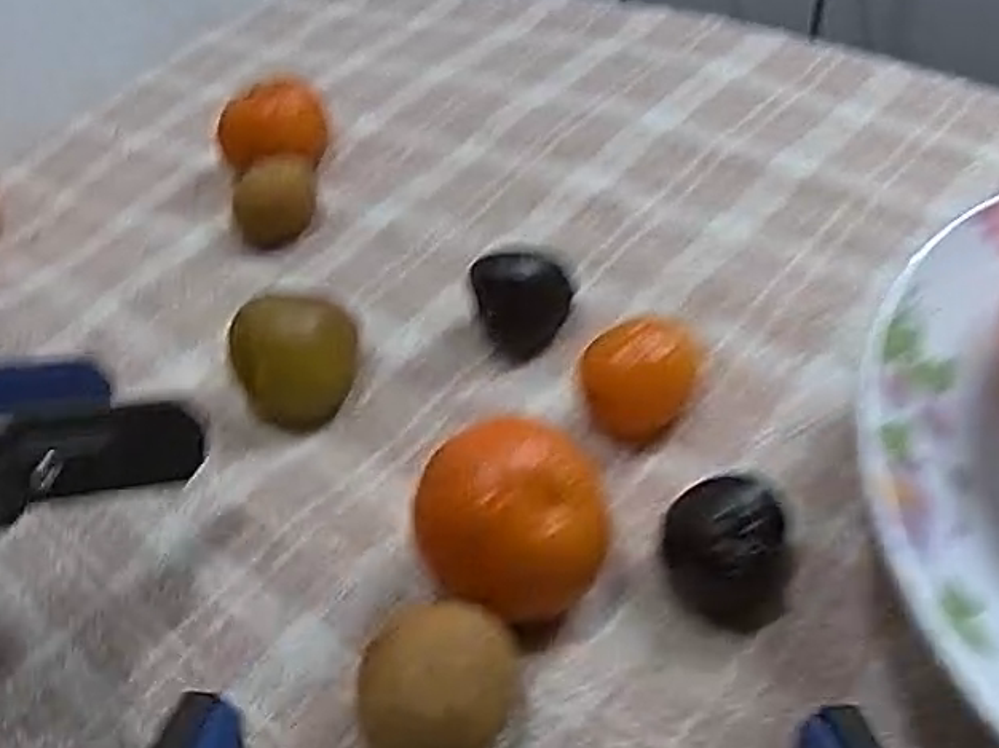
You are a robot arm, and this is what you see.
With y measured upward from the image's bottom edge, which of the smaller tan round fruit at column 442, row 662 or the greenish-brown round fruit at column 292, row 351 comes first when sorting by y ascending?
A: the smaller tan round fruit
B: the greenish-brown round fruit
A
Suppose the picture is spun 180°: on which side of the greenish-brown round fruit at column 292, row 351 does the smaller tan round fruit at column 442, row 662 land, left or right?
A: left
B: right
A
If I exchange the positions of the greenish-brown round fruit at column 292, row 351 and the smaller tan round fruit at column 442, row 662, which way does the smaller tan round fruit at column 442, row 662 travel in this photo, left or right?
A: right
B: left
B
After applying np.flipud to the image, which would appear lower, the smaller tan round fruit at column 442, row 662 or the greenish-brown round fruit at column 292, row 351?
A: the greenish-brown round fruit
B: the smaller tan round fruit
A
